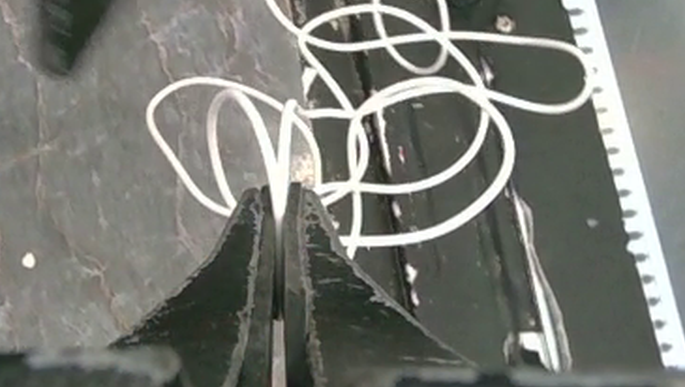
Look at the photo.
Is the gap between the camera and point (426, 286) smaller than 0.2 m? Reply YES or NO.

NO

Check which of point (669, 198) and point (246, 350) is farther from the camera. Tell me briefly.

Point (669, 198) is deeper.

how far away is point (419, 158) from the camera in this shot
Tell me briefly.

0.417 m or so.

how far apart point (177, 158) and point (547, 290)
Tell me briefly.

roughly 0.194 m

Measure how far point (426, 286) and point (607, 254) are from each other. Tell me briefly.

About 0.091 m, straight-line.

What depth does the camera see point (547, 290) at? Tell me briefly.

Maybe 0.408 m.

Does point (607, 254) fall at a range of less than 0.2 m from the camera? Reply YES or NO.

NO

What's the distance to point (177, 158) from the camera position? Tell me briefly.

Its depth is about 0.410 m.

